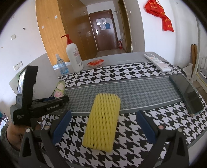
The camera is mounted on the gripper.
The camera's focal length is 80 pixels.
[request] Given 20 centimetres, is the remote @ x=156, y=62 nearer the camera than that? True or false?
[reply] false
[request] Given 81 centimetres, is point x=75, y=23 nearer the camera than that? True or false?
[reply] false
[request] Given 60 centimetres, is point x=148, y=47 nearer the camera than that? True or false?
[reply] false
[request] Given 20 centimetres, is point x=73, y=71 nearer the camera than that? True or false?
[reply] false
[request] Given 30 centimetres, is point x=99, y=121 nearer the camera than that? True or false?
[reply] true
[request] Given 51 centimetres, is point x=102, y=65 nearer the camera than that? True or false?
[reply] true
